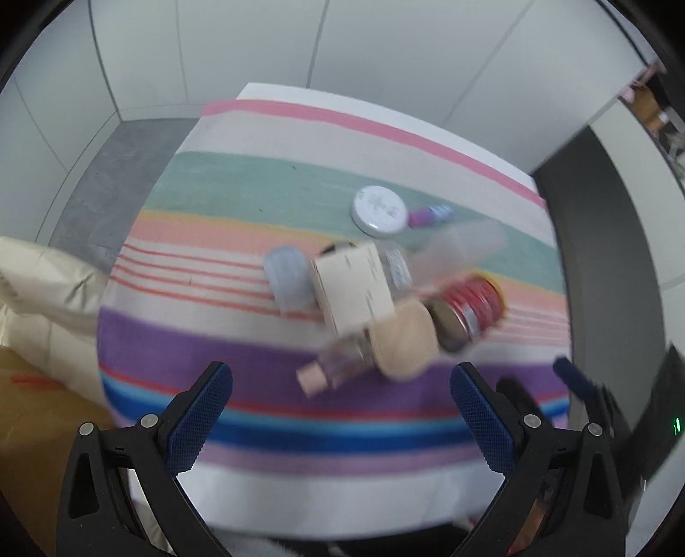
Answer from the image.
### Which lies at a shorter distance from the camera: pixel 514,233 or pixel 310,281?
Pixel 310,281

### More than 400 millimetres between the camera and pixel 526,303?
No

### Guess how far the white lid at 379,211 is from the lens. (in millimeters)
~256 millimetres

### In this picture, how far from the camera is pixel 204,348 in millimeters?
~191 millimetres

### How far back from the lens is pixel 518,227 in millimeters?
~338 millimetres

